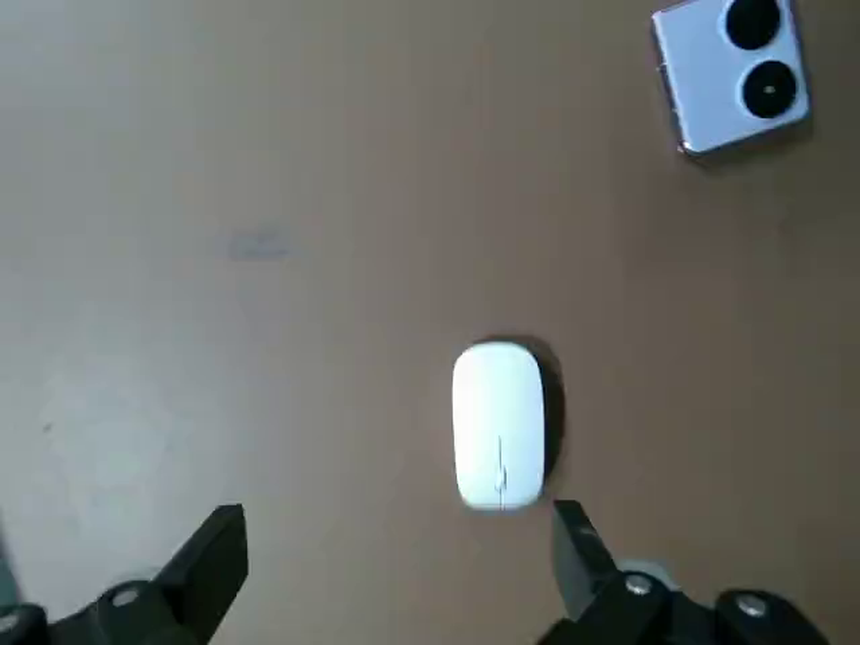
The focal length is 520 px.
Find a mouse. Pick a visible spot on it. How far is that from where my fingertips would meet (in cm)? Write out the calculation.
Where the fingertips would meet: at (403, 507), depth: about 15.6 cm
Mouse: at (500, 425), depth: about 33.1 cm
Forward = object depth - fingertip depth = 33.1 - 15.6 = 17.5 cm
Right of the fingertips: about 5.2 cm
Down from the fingertips: about 0.9 cm
Straight-line distance = sqrt(forward^2 + right^2 + down^2) = sqrt(17.5^2 + 5.2^2 + 0.9^2) = 18.3 cm
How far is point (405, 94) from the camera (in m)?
0.322
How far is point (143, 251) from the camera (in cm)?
34.0
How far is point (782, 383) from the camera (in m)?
0.343
